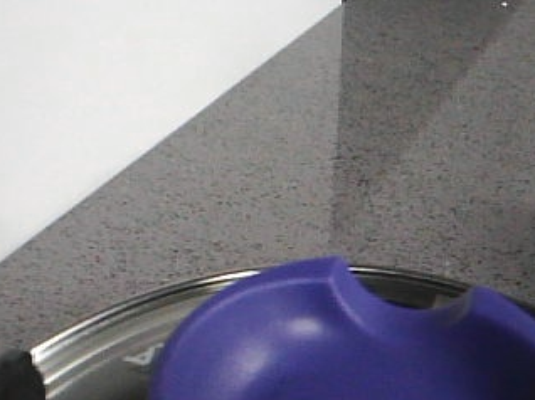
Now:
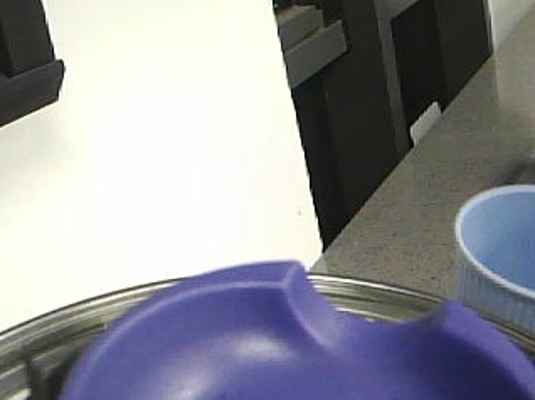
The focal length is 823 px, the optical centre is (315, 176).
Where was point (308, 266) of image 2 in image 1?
[326, 10]
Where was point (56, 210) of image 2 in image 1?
out of view
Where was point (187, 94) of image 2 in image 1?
out of view
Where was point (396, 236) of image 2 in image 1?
out of view
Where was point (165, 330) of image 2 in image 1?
on the gripper
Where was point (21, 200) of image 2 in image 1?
out of view
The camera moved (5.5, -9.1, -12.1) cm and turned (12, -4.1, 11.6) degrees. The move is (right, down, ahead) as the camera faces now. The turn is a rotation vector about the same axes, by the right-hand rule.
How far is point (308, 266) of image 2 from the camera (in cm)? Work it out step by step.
In image 1: (326, 10)
Lens distortion: small
Without the rotation = (326, 10) rotated by (-12, 4.1, -11.6) degrees = (368, 179)
Disparity in y = 179 − 266 = -87 px
Pixels from centre = 179 − 176 = 3 px
Depth = (focal length × move down − pixels from centre × move ahead) ÷ disparity = (823 × (-9.1) − 3 × (-12.1)) ÷ (-87) = (-7489.3 − (-36.3)) ÷ (-87) = -7453 ÷ (-87) = 85.7 cm
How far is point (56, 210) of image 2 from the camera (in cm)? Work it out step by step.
In image 1: out of view, so can't triangulate
Depth by eye ≈ 54.3 cm
